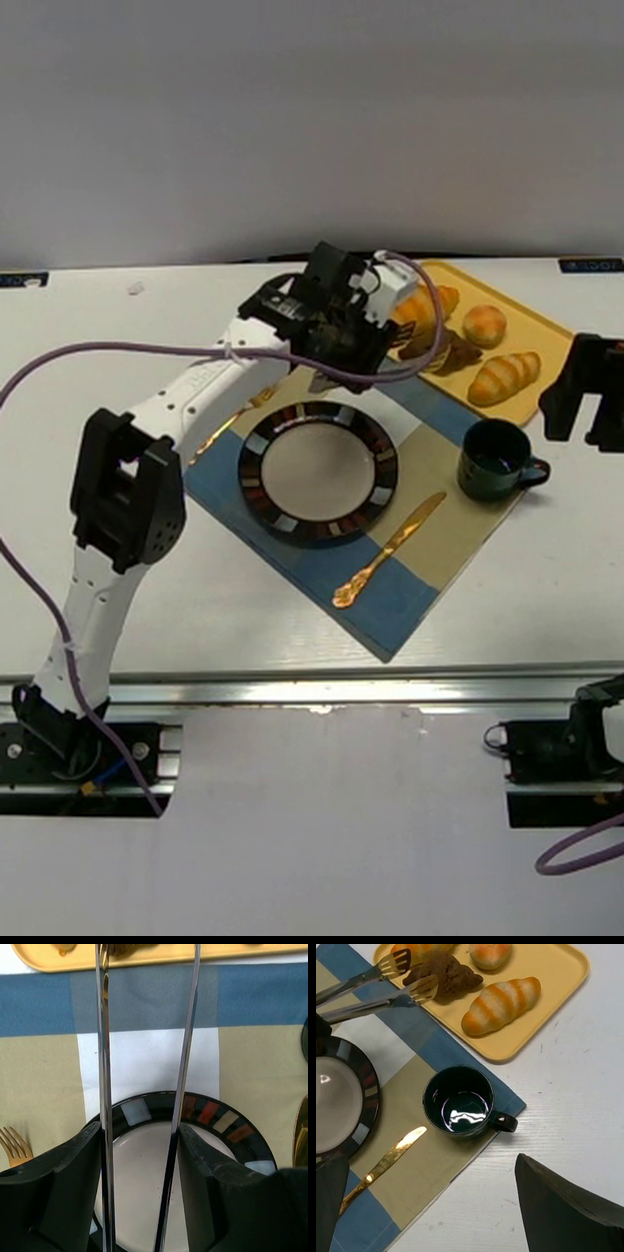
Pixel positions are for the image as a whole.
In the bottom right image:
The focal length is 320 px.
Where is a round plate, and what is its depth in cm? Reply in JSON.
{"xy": [317, 1102], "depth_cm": 51.0}
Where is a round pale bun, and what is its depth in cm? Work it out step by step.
Pixel: (491, 945)
Edge pixels: (468, 949), (512, 949)
Size in the image = 512 − 468 = 44 px
True size ≈ 6.7 cm
Distance = focal length × true size / size in the image = 320 × 6.7 / 44 = 48.7 cm
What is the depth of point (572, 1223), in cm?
9.0
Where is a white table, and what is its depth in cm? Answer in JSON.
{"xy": [607, 1130], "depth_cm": 43.8}
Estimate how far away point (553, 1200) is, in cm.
10.4
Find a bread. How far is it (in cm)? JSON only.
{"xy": [448, 971], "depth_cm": 48.0}
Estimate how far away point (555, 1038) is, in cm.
47.5
